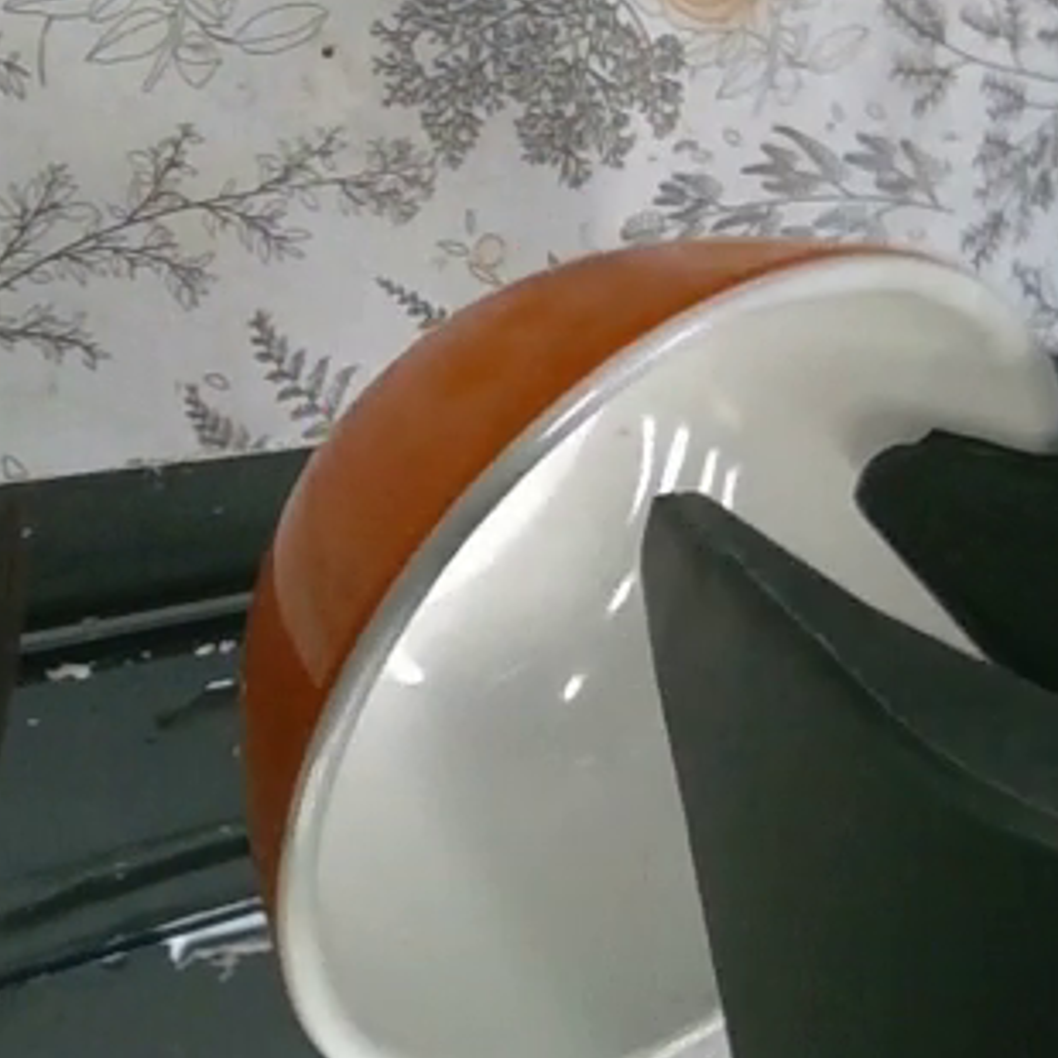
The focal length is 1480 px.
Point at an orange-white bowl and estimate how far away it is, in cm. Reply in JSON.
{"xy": [450, 888], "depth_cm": 18.2}
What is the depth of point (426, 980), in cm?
17.4
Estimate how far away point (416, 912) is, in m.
0.176
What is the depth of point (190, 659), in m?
0.296
